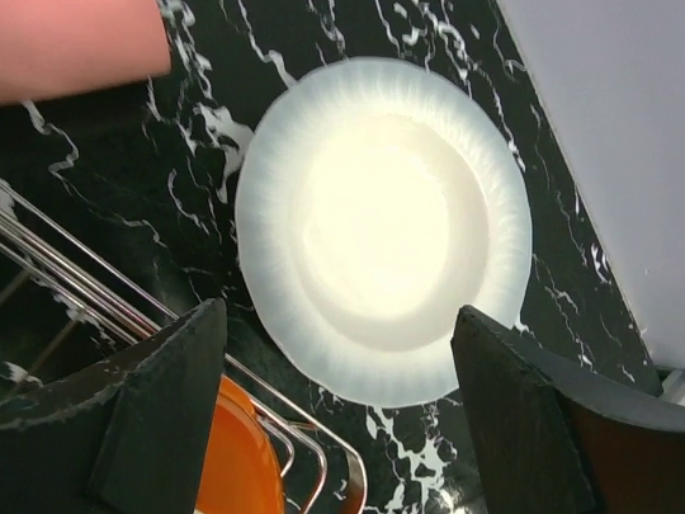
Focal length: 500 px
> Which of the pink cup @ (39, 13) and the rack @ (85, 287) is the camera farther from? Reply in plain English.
Between the pink cup @ (39, 13) and the rack @ (85, 287), the greater distance from the camera belongs to the rack.
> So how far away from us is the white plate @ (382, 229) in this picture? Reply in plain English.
Along the camera's viewing axis, the white plate @ (382, 229) is 328 millimeters out.
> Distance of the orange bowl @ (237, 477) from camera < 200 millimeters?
yes
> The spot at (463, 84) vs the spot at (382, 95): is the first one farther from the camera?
yes
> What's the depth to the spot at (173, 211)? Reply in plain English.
From the lens, the spot at (173, 211) is about 282 millimeters away.
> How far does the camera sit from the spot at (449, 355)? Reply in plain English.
From where the picture was taken, the spot at (449, 355) is about 315 millimeters away.
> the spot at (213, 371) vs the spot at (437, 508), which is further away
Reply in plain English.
For the spot at (213, 371) versus the spot at (437, 508), the deeper object is the spot at (437, 508).
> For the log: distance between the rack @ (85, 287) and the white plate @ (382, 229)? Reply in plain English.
From the rack @ (85, 287) to the white plate @ (382, 229) it is 178 millimeters.
